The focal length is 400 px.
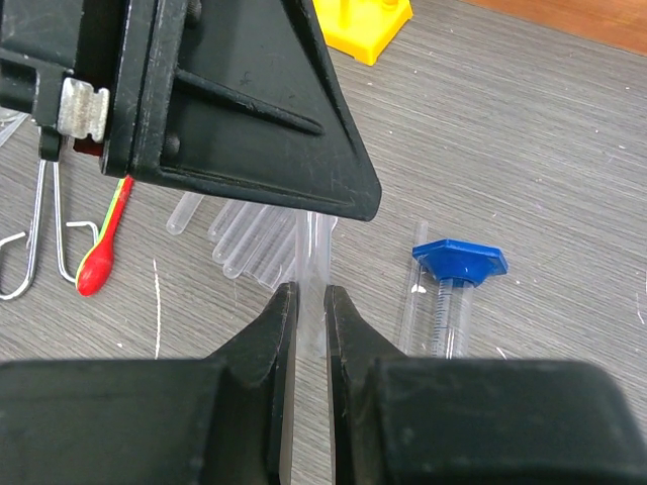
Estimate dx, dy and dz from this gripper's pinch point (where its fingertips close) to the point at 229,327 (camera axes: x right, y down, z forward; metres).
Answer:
(-0.055, 0.035, 0.109)

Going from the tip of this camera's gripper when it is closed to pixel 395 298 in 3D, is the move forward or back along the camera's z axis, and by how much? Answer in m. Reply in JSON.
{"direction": "forward", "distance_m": 0.113}

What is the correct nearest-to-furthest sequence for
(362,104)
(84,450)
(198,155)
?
(84,450), (198,155), (362,104)

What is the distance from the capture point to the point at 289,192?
0.113 meters

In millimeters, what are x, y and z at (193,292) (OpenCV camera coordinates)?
(-84, 31, 269)

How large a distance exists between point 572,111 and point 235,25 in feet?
1.072

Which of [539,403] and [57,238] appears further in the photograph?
[57,238]

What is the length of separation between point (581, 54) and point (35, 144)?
47.3 cm

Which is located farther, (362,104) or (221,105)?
(362,104)

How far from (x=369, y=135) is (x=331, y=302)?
22.5 centimetres

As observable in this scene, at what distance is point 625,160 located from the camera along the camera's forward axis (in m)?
0.301

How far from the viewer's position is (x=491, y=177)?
29.9 cm

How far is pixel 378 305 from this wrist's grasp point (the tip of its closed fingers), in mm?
121

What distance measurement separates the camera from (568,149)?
1.006 ft

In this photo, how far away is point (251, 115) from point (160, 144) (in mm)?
28

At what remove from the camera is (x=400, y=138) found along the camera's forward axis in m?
0.315

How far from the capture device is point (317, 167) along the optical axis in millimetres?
117

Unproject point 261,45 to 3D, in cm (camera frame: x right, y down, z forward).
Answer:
(-1.4, -5.1, 9.9)

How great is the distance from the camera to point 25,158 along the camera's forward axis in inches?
12.51

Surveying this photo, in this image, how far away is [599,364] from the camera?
0.796 feet

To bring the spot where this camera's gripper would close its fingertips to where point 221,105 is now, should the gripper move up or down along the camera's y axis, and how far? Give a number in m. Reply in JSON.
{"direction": "up", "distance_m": 0.053}

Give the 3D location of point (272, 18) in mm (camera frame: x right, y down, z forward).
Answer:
(-11, -58, 99)

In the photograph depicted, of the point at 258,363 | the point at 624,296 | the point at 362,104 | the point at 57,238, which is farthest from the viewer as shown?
the point at 362,104

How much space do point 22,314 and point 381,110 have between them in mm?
304

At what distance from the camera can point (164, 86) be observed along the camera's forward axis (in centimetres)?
7.9

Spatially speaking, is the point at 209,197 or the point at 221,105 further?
the point at 209,197

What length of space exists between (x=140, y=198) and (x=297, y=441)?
0.206 m
